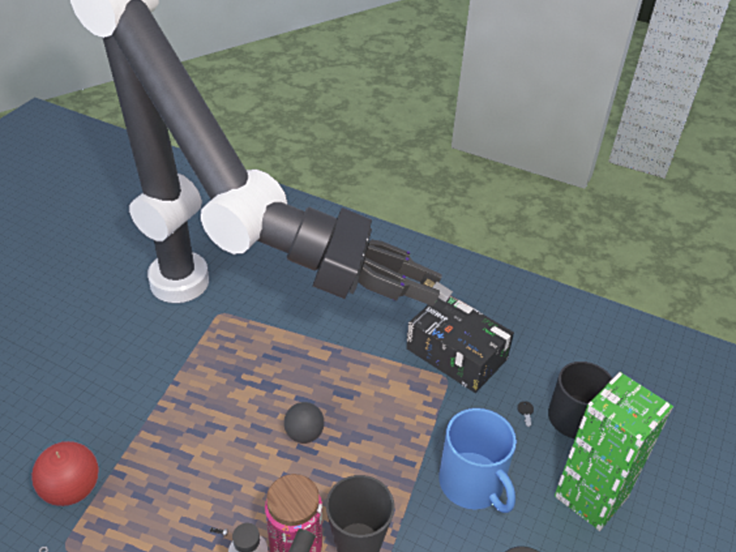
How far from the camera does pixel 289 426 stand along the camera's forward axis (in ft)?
3.498

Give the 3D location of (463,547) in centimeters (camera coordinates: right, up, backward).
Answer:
(12.1, -34.3, -99.7)

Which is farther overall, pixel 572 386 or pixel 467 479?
pixel 572 386

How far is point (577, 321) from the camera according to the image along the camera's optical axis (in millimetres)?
1287

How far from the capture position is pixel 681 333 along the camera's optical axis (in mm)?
1277

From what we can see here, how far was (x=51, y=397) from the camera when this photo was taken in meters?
1.139

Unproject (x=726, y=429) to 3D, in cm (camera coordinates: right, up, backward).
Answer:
(51.6, -22.2, -114.3)

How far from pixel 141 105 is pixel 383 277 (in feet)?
1.353

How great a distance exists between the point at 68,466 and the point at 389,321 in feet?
1.746

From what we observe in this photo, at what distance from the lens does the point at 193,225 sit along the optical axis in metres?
1.429

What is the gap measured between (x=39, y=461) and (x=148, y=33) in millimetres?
554

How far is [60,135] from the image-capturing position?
5.324ft

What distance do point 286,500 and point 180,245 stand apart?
1.624 feet

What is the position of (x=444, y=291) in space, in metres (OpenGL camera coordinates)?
(0.097, -0.020, -1.000)

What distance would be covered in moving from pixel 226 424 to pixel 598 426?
20.07 inches

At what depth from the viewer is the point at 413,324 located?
1.183 meters

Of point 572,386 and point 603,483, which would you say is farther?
point 572,386

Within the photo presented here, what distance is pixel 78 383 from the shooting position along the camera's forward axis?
1159 millimetres

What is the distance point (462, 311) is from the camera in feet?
3.955

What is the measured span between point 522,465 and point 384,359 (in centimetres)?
26.1
